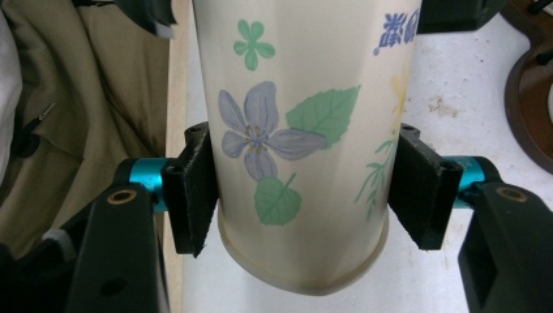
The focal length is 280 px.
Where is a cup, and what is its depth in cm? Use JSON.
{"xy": [305, 59], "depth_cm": 6.1}
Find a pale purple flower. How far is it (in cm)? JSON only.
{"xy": [292, 142], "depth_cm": 7.0}
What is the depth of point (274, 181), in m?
0.077
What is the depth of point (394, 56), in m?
0.065
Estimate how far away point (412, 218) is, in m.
0.086
